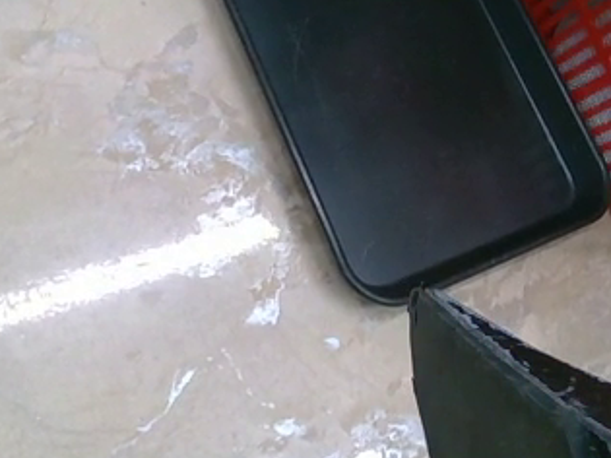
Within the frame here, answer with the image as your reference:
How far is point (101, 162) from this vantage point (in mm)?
453

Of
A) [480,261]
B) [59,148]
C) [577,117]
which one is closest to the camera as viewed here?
[59,148]

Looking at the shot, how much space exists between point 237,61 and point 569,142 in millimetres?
263

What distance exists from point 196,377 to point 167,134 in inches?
5.96

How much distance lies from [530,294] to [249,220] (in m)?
0.212

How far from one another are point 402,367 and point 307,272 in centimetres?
8.6

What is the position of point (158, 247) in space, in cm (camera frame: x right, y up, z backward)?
(-8.9, -1.1, -45.3)

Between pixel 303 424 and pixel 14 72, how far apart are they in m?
0.276

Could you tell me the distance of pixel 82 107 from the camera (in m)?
0.456

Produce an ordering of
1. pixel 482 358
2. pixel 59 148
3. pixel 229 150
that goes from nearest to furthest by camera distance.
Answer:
pixel 482 358
pixel 59 148
pixel 229 150

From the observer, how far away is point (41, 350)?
1.351ft

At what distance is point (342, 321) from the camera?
19.29 inches

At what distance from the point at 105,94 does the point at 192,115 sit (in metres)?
0.058

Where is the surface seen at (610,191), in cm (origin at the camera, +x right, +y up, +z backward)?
(22.4, 2.9, -58.2)

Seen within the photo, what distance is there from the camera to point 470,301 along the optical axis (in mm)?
533

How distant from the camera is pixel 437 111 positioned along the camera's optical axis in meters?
0.563

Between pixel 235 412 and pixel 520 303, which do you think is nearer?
pixel 235 412

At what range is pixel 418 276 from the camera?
0.516m

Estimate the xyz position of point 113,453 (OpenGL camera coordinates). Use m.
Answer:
(-0.106, -0.122, -0.414)

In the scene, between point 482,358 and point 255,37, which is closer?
point 482,358

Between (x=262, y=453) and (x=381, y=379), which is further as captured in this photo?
(x=381, y=379)

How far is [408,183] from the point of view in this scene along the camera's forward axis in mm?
536

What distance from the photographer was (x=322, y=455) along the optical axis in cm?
46.2
